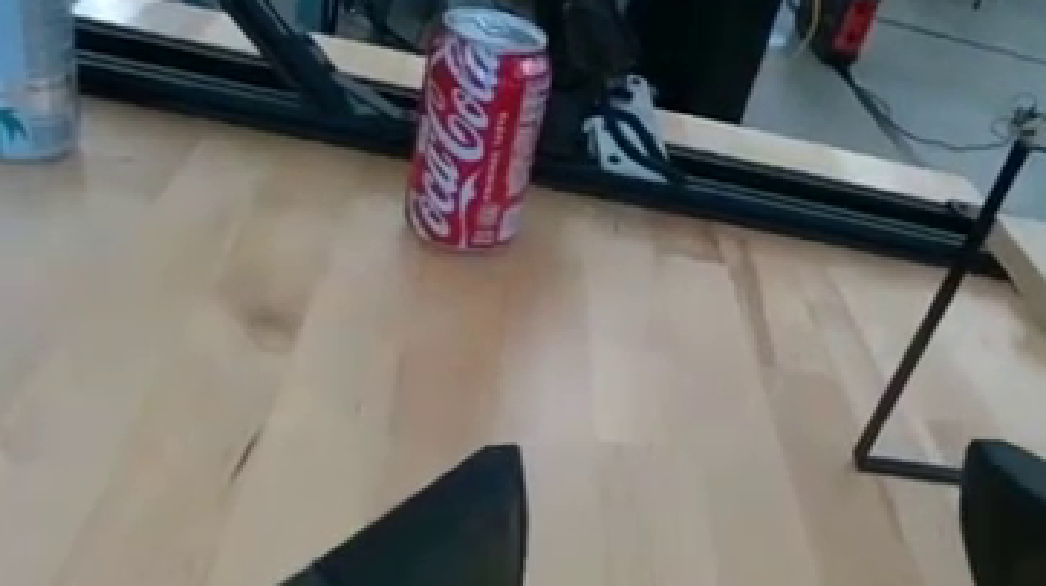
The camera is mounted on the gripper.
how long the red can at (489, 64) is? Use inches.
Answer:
5 in
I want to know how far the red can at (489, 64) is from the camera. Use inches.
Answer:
19 in
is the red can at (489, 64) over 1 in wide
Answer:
yes
